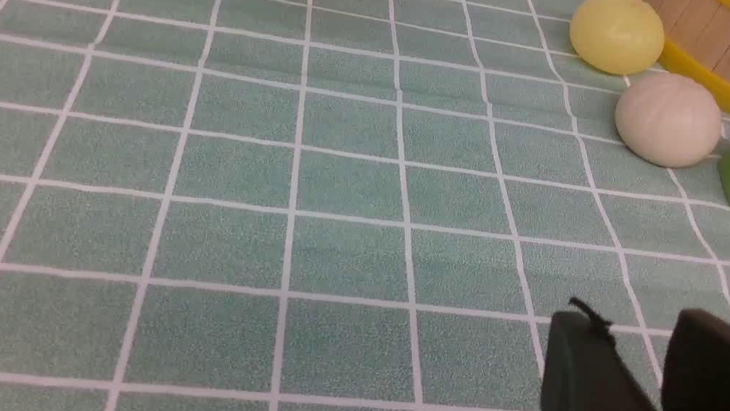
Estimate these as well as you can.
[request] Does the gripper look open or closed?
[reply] The gripper looks closed or nearly closed, with its dark fingers close together.
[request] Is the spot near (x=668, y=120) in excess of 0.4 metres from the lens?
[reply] Nope.
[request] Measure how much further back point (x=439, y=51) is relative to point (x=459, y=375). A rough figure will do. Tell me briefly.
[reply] 0.13 metres.
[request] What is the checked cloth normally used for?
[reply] Covering a table
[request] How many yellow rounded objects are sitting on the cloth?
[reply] One
